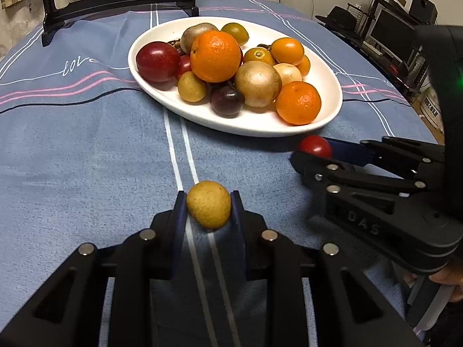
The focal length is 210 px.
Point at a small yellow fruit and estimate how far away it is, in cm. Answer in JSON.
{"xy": [208, 204], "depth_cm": 10.4}
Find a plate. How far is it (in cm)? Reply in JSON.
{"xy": [326, 89], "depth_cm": 21.6}
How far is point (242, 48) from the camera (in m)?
0.281
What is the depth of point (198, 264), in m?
0.110
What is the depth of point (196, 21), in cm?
28.1
